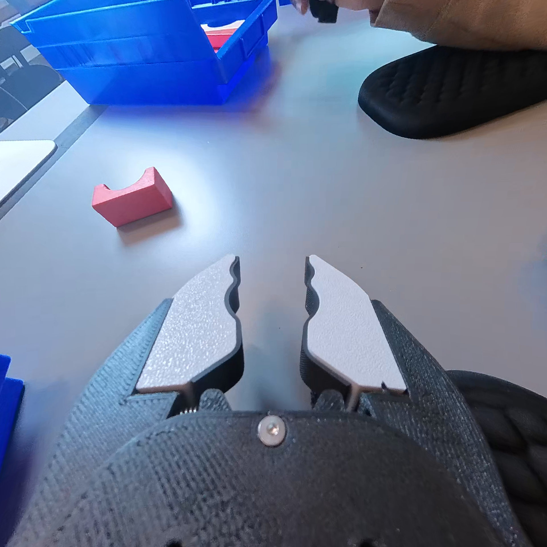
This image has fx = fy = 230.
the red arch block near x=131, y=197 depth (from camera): 21 centimetres
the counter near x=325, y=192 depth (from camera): 21 centimetres
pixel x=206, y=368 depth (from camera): 7 centimetres
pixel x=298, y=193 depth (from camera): 21 centimetres
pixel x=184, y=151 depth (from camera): 28 centimetres
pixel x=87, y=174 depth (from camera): 29 centimetres
